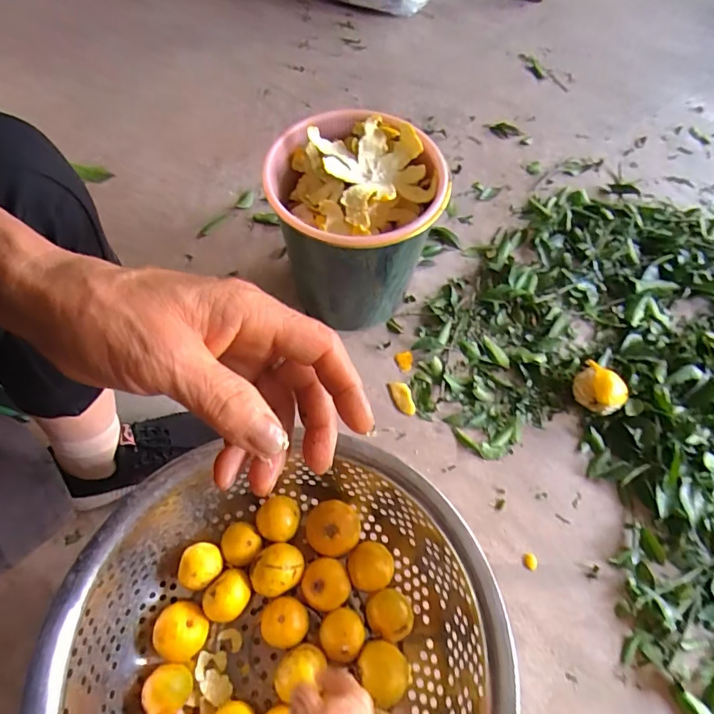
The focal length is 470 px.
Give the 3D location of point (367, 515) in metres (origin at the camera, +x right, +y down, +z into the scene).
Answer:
(0.013, 0.196, 0.596)

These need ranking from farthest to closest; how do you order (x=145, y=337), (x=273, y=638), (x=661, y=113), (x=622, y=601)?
1. (x=661, y=113)
2. (x=622, y=601)
3. (x=273, y=638)
4. (x=145, y=337)

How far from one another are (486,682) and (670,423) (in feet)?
1.456

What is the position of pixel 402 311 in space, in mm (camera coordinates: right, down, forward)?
(74, -73, 755)

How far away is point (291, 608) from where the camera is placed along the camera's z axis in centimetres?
52.8

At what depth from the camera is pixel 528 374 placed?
716mm

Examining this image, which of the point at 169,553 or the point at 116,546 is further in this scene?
the point at 169,553

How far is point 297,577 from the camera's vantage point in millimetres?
543

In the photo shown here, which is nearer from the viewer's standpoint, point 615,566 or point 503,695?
point 503,695

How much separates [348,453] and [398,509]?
3.75 inches

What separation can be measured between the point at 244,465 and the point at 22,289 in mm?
389

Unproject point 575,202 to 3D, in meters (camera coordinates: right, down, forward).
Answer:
(0.410, -0.291, 0.878)

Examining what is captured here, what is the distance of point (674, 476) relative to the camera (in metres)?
0.645

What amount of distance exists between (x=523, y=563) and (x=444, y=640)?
5.50 inches

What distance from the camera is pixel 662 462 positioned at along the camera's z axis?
0.651 meters

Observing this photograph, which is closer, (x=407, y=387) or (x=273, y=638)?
(x=273, y=638)

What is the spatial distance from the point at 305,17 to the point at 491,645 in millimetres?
1306

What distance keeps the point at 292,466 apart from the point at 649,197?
0.841m

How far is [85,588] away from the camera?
0.449m

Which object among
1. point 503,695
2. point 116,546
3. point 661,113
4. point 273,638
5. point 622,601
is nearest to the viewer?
point 503,695

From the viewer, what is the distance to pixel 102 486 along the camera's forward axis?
58.1 cm

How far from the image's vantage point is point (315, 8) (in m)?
1.115

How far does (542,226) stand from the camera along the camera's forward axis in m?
0.852
